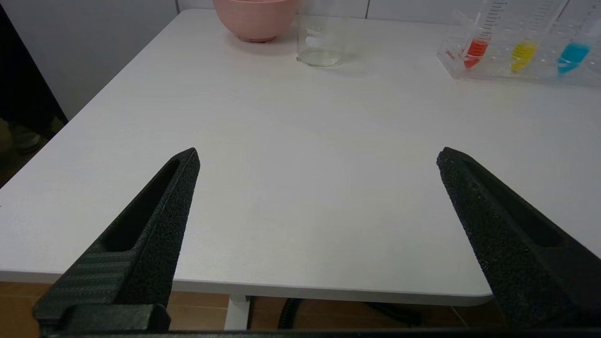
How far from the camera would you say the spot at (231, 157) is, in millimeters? about 314 mm
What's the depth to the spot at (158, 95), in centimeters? about 39.0 cm
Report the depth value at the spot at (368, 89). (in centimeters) about 42.2 cm
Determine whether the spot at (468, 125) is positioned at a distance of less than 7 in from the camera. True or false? false
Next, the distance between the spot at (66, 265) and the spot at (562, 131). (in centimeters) about 53.0 cm
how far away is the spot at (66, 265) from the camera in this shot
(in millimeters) about 224 mm
